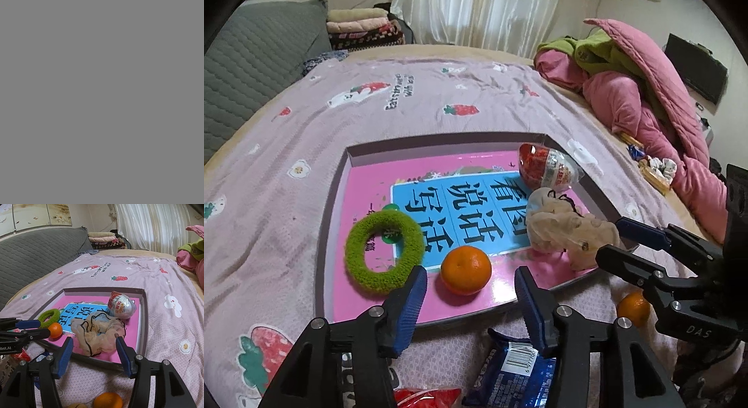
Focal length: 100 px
For this image, determine the depth of the beige scrunchie at pixel 96,334. Use meters.
0.14 m
For this image, determine the depth of the shallow tray at pixel 144,317. Use meters.
0.20 m
For this image, determine the depth of the bed at pixel 166,279. Use meters.
0.36 m
For this image, determine the depth of the bedspread at pixel 166,329. Use meters.
0.17 m
For this image, determine the depth of the spot at 89,239. Use meters.
1.55 m
For this image, determine the depth of the spot at 134,247. Use meters.
2.11 m
Give me the direct distance from the spot at 172,334 to the bedspread at pixel 166,329. Use meters.
0.02 m
